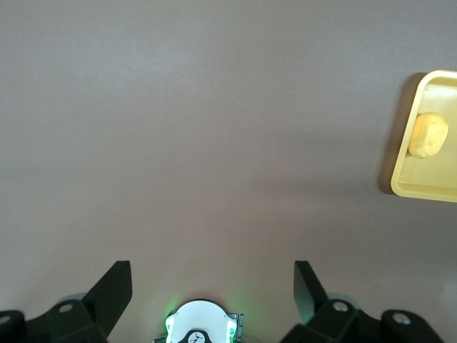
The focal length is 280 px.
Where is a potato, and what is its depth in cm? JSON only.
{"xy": [428, 134], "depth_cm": 55.7}
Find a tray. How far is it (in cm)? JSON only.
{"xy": [423, 183], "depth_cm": 61.7}
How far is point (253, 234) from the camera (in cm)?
66.6
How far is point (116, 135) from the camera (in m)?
0.615
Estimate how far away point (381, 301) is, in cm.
69.9
